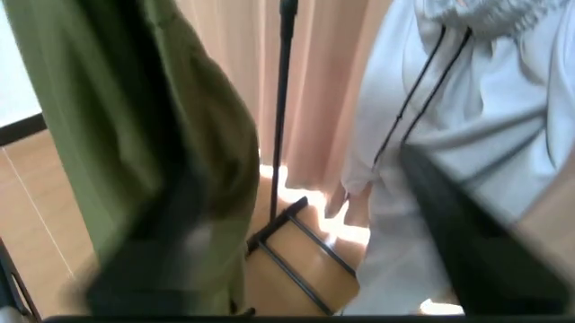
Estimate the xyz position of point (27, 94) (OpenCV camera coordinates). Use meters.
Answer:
(-1.198, -0.324, 1.324)

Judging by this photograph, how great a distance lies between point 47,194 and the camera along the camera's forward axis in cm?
118.2

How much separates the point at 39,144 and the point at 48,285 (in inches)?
28.75

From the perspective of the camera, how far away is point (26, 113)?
1.355 metres

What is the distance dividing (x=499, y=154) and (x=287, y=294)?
2.820 ft

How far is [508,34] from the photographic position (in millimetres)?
231

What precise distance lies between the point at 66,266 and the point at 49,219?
23.3 centimetres

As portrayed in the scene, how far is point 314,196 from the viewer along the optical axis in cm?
114.7

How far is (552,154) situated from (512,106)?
4.7 cm

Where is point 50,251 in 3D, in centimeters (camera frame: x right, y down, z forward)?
(-84.7, 31.5, 103.3)

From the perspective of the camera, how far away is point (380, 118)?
52.0cm

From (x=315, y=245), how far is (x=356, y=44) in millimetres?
691

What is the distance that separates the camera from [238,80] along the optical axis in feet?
3.231

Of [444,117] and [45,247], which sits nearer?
[444,117]

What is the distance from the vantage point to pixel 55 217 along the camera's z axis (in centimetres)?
111.7

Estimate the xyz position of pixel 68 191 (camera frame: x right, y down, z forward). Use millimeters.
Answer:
(-901, 113, 1190)

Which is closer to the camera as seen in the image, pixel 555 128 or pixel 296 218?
pixel 555 128

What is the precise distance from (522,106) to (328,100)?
674 millimetres

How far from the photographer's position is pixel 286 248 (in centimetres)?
106.0

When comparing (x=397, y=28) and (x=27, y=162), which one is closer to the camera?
(x=397, y=28)

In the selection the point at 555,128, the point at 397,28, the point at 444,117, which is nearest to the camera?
the point at 555,128

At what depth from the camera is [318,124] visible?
913 millimetres

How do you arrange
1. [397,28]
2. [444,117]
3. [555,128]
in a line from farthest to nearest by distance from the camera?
[397,28], [444,117], [555,128]
